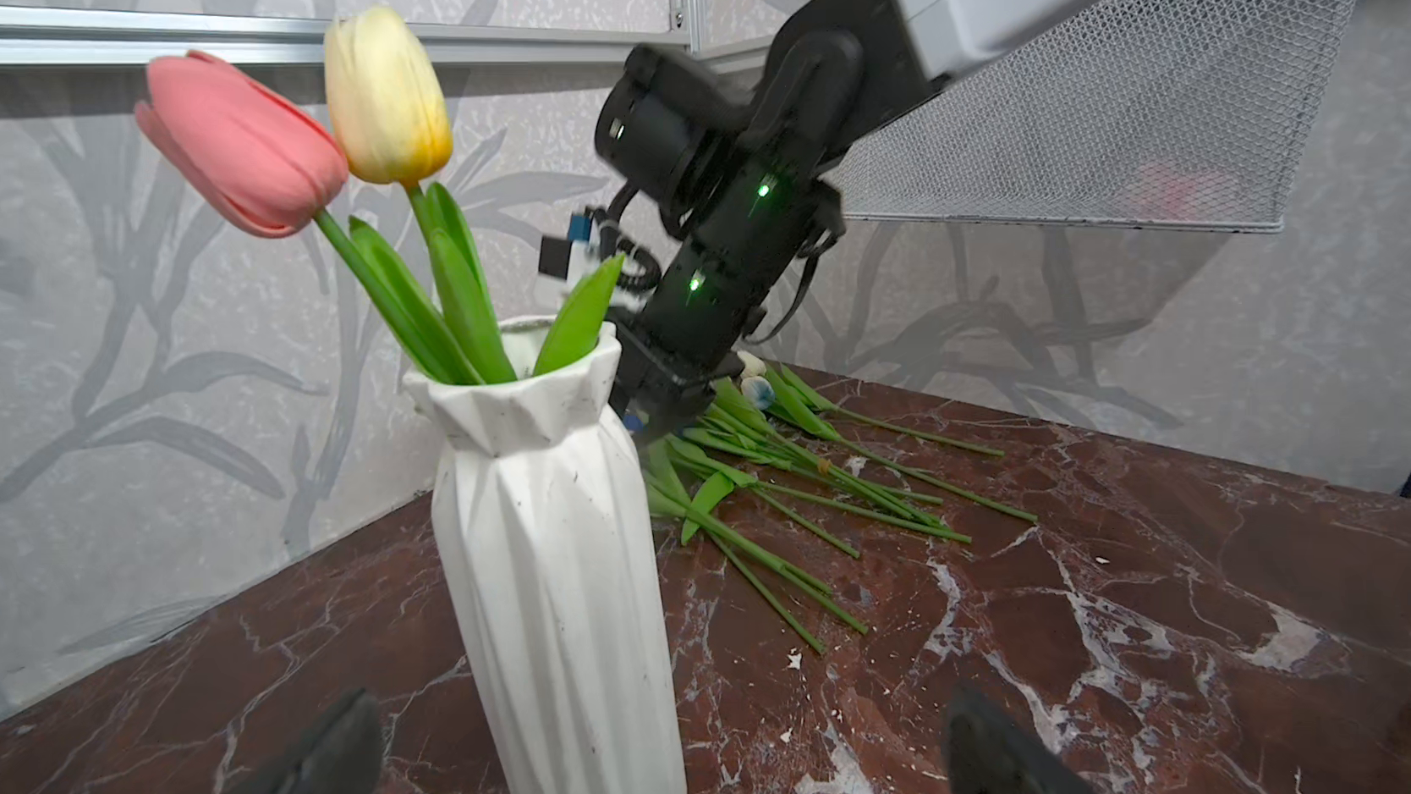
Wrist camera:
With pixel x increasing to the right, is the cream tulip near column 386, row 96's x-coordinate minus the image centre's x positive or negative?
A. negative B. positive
A
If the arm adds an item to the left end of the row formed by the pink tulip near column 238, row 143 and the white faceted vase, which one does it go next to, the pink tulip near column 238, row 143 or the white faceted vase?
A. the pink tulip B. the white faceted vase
A
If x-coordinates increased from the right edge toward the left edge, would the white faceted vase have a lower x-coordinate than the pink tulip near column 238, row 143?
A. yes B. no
A
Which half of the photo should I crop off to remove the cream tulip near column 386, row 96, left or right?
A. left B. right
A
